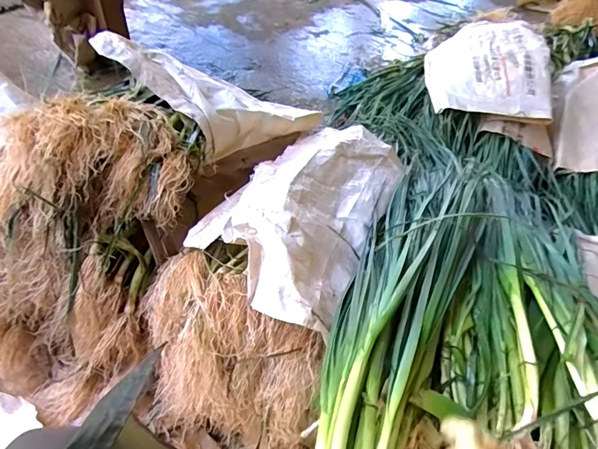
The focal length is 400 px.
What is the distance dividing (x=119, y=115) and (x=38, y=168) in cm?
14.7

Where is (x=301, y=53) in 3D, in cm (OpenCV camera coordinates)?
(1.0, -79.7, 187.1)

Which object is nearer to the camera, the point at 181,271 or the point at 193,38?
the point at 181,271

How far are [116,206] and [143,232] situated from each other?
7.8cm

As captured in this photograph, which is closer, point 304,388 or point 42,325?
point 304,388

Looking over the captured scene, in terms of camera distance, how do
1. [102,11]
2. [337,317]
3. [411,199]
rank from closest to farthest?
1. [337,317]
2. [411,199]
3. [102,11]

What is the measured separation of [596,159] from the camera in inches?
42.70

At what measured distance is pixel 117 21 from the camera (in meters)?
1.542

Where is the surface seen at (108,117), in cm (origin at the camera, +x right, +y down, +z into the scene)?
(-30.9, -17.3, 64.9)

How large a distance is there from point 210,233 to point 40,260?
0.891ft

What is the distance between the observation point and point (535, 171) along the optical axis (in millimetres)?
1076

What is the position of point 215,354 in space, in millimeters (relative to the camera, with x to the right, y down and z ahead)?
(-123, 190, 588)

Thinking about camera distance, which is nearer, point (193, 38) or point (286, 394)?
point (286, 394)

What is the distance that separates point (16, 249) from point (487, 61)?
1.217 m

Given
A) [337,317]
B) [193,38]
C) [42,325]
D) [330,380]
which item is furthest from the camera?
[193,38]

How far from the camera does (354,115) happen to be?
135.3 centimetres

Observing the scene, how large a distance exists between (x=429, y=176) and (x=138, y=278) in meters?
0.629

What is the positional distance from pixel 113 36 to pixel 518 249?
31.90 inches

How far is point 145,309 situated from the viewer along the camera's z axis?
0.672 meters

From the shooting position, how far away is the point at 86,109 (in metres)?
0.645

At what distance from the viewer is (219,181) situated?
833mm

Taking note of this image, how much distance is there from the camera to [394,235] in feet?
2.180

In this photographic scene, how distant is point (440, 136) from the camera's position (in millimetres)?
1103
